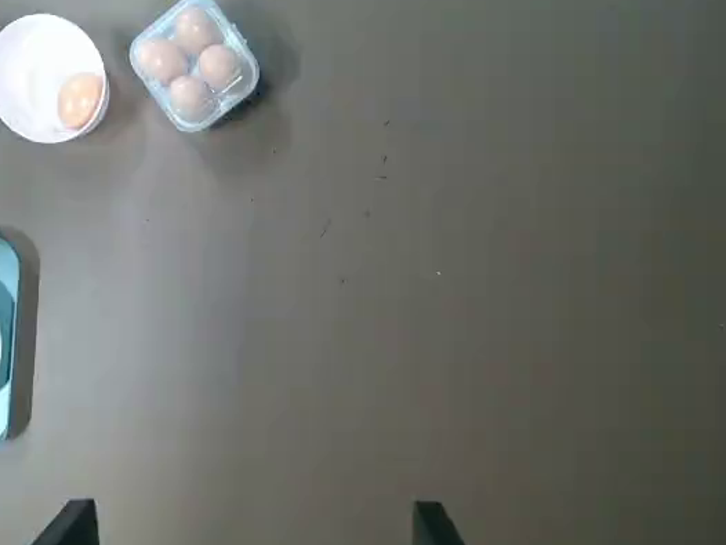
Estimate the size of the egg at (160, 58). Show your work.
True size ≈ 4.0 cm
Edge pixels: (142, 71), (178, 48)
Size in the image = sqrt((178 - 142)^2 + (71 - 48)^2) = 43 px
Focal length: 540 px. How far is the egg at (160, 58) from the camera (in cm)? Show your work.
Distance from the camera = focal length * true size / size in the image = 540 * 4.0 / 43 = 50.2 cm
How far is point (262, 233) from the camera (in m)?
0.58
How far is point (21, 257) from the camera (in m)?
0.59
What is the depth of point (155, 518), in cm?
64.0
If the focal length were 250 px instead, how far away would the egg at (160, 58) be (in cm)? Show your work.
Distance from the camera = focal length * true size / size in the image = 250 * 4.0 / 43 = 23.3 cm
